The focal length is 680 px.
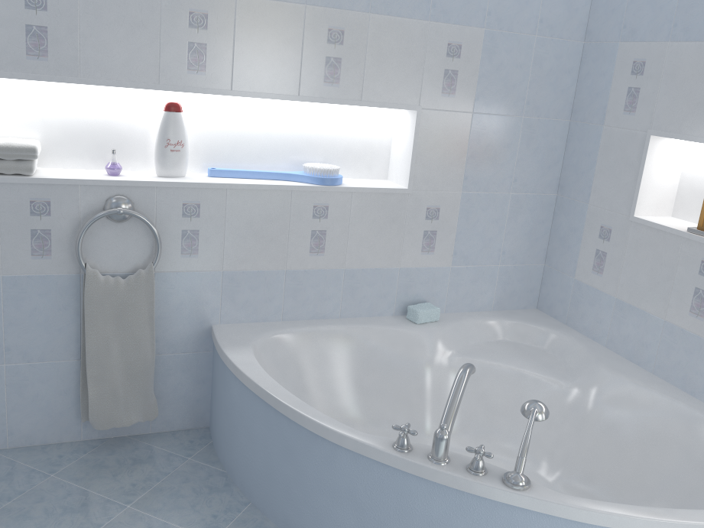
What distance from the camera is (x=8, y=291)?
2.33 metres

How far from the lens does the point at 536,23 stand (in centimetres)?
280

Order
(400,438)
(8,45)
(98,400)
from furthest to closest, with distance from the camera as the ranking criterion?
(98,400), (8,45), (400,438)

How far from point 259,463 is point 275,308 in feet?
2.20

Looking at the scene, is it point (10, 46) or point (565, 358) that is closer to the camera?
point (10, 46)

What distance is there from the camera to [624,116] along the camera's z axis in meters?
2.71

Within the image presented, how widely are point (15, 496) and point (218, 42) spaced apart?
1670 mm

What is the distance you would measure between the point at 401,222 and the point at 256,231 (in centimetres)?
62

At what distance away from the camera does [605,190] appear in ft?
9.24

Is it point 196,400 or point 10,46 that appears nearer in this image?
point 10,46

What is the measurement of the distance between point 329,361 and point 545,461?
0.92 m

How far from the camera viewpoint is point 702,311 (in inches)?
94.5

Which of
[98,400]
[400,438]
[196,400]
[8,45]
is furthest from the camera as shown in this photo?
[196,400]

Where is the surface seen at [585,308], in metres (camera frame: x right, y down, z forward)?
(1.01, 0.19, 2.94)

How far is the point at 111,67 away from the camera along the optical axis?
7.36 feet

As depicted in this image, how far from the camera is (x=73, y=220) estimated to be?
92.1 inches

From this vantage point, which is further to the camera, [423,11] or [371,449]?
[423,11]

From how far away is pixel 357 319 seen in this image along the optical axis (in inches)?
112

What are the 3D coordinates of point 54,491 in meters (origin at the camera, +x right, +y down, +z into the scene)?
(-1.00, 0.76, 2.28)

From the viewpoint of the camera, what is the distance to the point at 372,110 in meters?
2.84

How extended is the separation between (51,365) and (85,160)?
757mm

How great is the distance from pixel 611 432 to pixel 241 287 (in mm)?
1478

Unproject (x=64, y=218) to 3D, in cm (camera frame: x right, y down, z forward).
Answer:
(-99, -16, 233)
